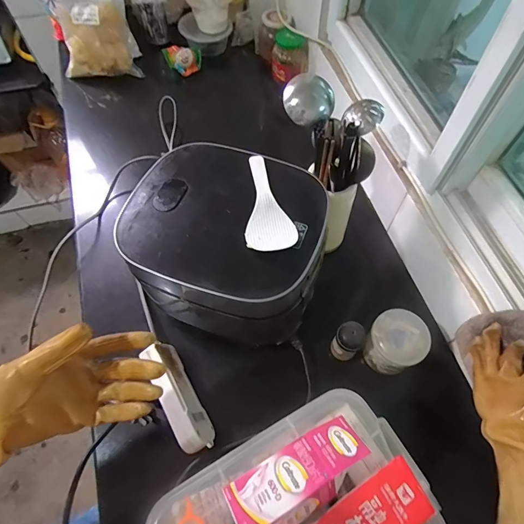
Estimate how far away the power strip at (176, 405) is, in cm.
52.7
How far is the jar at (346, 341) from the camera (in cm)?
57.0
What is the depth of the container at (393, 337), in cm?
56.8
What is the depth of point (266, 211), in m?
0.473
